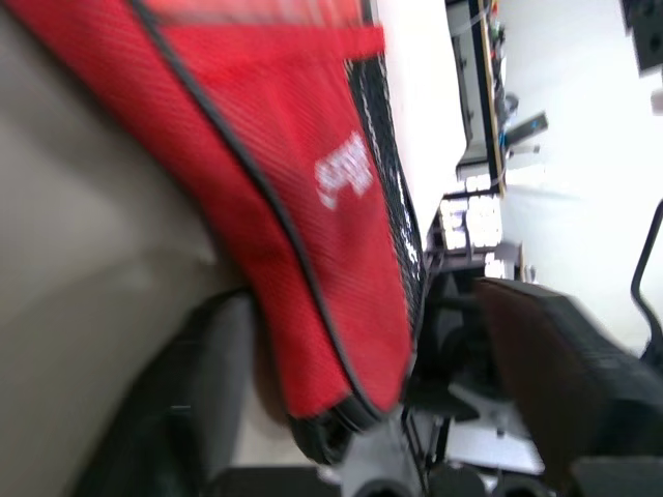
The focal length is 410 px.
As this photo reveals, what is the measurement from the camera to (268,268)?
98 millimetres

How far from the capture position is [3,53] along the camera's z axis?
69 millimetres

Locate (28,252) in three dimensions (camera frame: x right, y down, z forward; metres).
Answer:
(-0.056, 0.000, 0.074)

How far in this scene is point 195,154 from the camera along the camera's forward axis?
8.4cm

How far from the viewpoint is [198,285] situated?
101 mm

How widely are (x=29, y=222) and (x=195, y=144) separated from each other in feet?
0.110

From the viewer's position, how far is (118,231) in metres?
0.087

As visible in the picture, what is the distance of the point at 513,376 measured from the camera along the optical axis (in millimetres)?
87

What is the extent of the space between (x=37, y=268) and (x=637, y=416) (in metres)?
0.106

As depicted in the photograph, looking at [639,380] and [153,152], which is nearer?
[639,380]

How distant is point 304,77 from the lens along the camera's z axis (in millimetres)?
113

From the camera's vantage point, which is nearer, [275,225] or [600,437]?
[600,437]

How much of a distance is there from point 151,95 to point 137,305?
45 mm

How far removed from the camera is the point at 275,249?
0.316 ft

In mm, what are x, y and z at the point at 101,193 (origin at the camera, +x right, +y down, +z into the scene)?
(-48, -12, 84)

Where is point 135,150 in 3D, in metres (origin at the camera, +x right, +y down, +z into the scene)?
(-0.043, -0.022, 0.089)

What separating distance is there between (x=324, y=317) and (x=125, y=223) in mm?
52

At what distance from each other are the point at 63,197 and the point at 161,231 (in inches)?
0.82

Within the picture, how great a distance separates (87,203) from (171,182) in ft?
0.063

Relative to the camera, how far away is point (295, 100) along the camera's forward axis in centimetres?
10.7
